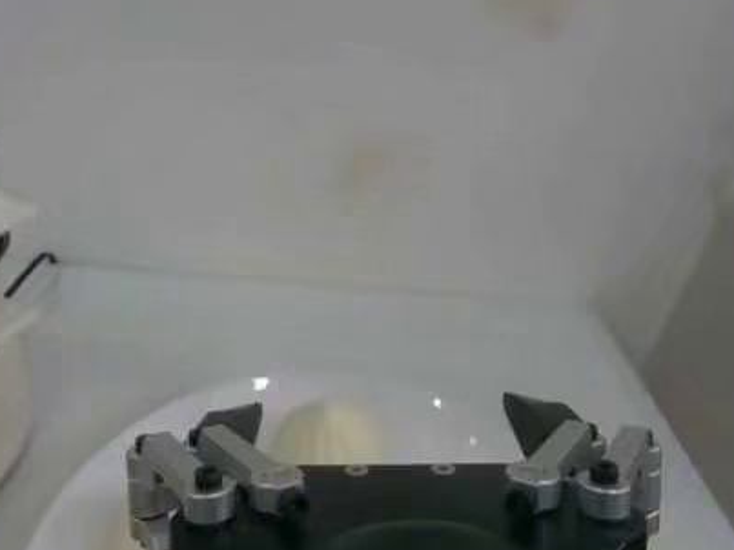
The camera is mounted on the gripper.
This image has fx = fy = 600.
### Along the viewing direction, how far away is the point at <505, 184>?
64.1 centimeters

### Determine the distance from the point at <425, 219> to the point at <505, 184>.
9.2 centimeters

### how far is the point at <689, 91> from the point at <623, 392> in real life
30.7 centimeters

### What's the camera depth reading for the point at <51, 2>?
56.5 centimeters

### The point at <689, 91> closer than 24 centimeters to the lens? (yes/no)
No

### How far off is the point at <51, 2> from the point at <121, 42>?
7.2 centimeters

